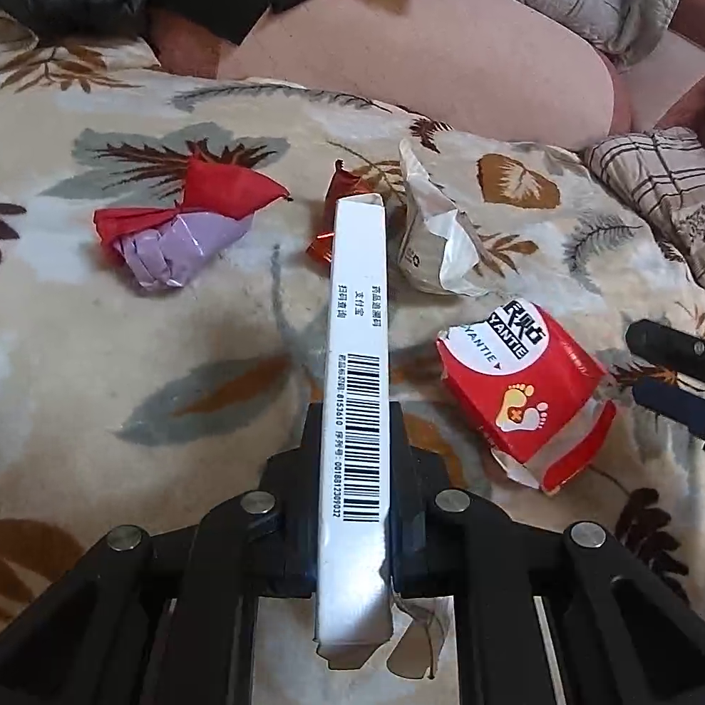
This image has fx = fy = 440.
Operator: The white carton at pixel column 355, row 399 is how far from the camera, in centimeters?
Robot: The depth is 9 centimeters.
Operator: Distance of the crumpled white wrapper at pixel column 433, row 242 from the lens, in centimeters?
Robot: 22 centimeters, roughly.
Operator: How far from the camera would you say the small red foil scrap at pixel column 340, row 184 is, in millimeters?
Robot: Its depth is about 233 millimeters.
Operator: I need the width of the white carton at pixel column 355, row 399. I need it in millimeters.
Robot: Somewhere near 14 millimeters.
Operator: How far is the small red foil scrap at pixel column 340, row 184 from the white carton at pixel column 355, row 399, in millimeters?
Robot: It comes to 167 millimeters.
